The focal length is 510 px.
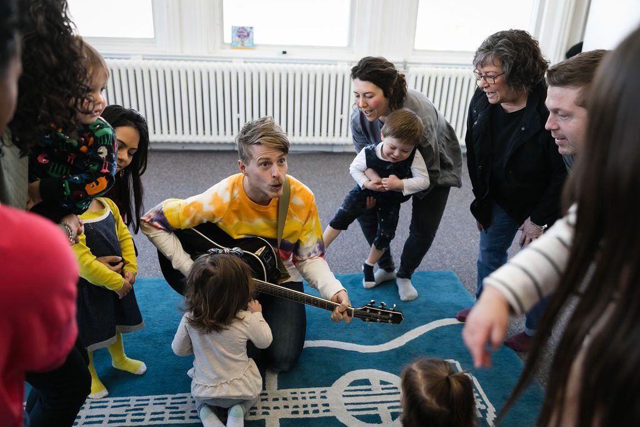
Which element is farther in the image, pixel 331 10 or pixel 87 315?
pixel 331 10

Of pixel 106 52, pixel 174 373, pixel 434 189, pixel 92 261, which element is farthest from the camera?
pixel 106 52

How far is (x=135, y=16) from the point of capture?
462cm

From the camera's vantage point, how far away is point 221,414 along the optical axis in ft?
6.11

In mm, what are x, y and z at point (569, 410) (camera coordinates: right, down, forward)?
(373, 294, 756)

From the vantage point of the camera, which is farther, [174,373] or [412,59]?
[412,59]

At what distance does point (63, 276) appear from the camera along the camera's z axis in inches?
24.5

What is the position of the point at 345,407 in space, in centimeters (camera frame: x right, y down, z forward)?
(10, 74, 192)

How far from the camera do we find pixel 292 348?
2096mm

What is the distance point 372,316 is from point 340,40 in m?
3.61

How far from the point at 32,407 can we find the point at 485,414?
1.56m

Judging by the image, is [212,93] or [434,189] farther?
[212,93]

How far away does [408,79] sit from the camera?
4777 millimetres

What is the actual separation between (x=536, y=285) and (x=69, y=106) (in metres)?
1.02

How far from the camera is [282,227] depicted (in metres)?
2.06

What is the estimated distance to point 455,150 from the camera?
8.44 ft

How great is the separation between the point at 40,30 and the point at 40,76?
9cm

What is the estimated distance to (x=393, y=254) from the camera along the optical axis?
3193 mm

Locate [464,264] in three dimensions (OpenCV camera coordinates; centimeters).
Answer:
(89, 31, 310)

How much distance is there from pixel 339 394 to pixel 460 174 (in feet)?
4.00

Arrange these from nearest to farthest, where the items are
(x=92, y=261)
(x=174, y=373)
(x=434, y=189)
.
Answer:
1. (x=92, y=261)
2. (x=174, y=373)
3. (x=434, y=189)

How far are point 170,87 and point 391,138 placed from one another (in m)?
3.02

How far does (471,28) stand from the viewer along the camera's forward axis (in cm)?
493
